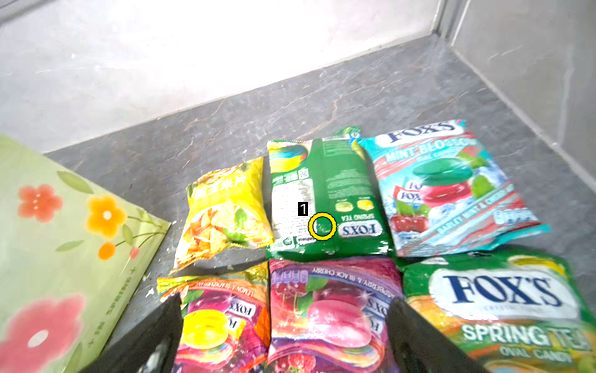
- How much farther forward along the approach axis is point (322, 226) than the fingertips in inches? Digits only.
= 4.9
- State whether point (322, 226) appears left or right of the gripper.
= right
